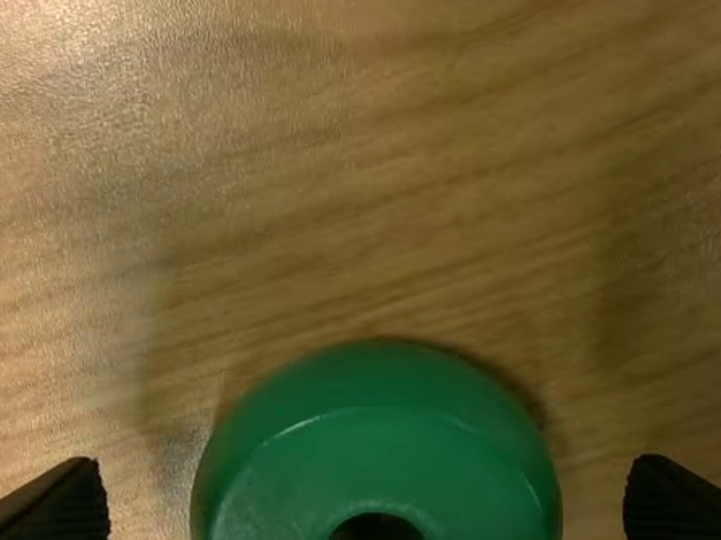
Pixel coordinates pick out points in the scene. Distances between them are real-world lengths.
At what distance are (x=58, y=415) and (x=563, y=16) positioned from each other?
103 millimetres

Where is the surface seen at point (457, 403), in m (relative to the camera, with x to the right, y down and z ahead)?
(0.014, 0.019, 0.089)

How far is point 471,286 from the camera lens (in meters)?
0.101

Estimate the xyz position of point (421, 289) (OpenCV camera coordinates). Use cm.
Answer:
(1.0, 0.3, 10.2)

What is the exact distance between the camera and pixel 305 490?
89 millimetres

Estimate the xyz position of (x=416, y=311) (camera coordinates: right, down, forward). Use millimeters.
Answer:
(9, 7, 103)

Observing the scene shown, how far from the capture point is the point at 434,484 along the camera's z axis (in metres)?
0.089

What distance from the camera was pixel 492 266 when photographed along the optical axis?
10.1 cm

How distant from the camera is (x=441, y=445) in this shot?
0.087 meters

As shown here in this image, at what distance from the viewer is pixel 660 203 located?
9.8 centimetres

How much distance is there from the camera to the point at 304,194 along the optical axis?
0.098m

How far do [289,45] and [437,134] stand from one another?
25mm

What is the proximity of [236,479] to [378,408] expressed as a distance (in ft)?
0.075

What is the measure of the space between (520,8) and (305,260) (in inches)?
1.93

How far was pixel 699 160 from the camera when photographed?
9.6cm

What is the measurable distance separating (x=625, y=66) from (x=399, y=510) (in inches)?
2.86

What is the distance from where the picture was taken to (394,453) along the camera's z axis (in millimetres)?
88

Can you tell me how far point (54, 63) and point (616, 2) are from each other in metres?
0.082
